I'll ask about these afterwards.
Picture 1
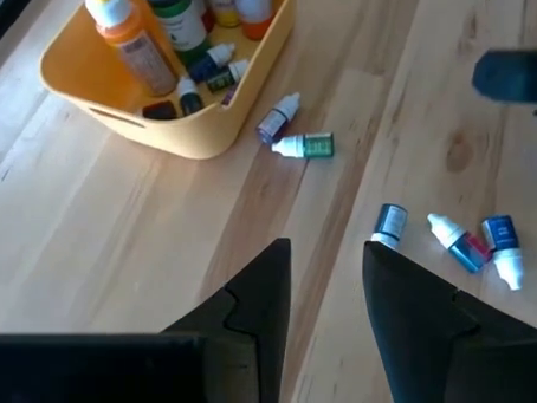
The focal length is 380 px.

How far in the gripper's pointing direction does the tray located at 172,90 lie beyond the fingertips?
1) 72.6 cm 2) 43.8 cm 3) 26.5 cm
3)

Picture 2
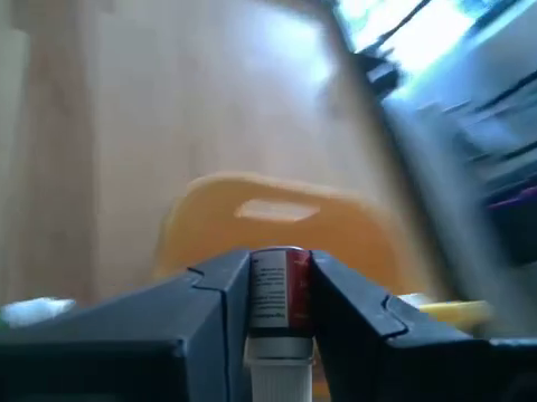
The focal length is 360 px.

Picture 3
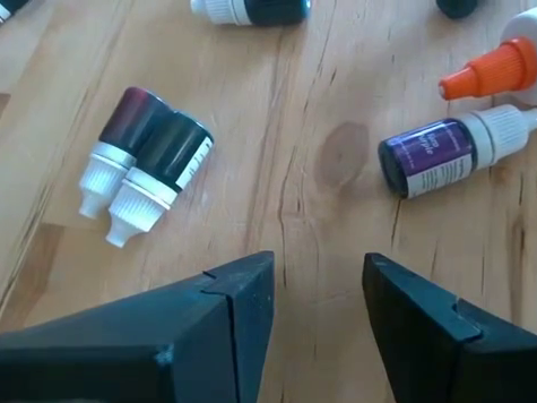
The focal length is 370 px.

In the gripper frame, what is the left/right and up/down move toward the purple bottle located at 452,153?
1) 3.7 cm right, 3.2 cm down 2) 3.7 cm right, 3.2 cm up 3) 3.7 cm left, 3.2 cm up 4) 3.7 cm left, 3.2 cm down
2)

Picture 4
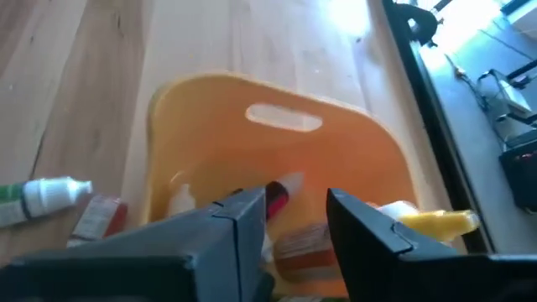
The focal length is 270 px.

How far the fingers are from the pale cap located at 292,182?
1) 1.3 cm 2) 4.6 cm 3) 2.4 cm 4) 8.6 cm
4)

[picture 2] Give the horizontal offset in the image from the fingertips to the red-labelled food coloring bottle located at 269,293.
0.5 cm left

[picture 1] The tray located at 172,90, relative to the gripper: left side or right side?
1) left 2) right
1)

